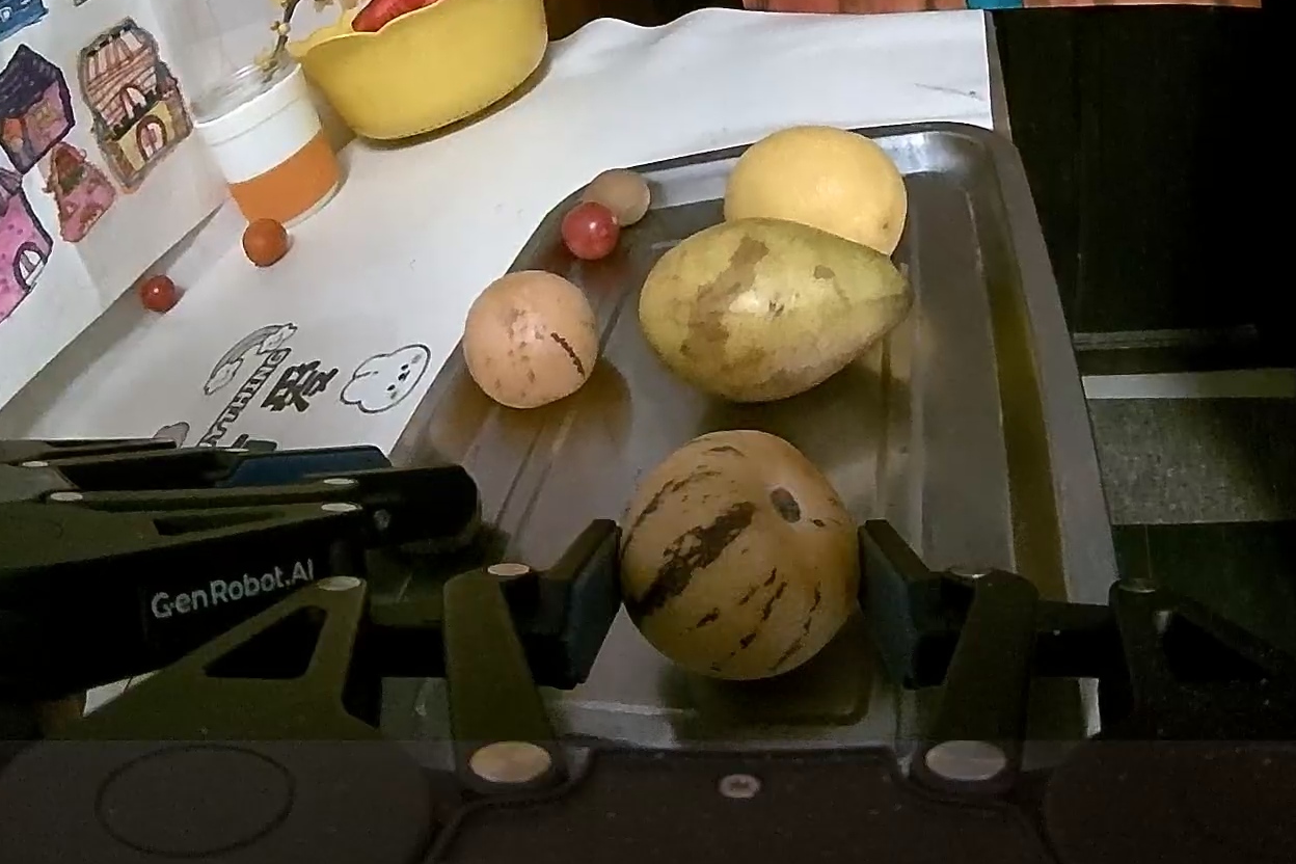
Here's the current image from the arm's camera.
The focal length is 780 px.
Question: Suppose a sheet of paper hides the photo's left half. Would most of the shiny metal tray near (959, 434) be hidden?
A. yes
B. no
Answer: B

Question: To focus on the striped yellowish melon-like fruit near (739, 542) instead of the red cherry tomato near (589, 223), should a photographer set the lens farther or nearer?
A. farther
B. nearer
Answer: B

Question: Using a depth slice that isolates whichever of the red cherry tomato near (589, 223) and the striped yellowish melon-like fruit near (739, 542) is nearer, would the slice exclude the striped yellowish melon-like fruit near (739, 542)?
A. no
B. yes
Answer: A

